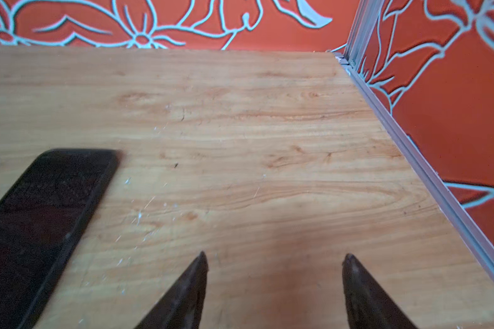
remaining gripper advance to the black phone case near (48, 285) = 3.2 centimetres
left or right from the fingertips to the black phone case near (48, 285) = left
